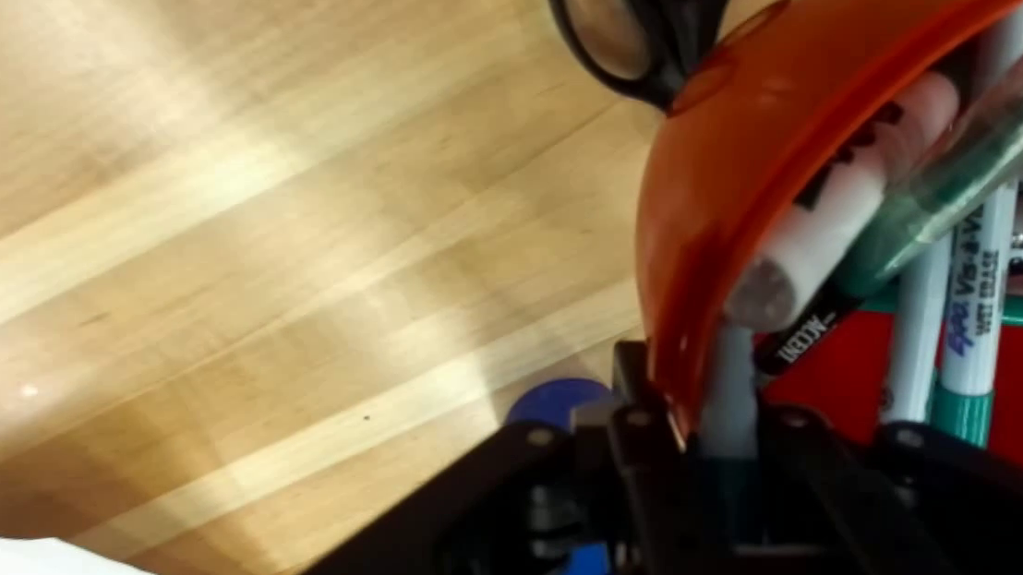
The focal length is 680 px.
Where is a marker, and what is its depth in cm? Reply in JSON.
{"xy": [815, 230], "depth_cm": 11.3}
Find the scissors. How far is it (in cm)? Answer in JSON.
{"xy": [679, 17], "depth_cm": 23.5}
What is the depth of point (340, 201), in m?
0.260
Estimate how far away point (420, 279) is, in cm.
28.4
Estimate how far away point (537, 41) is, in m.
0.241
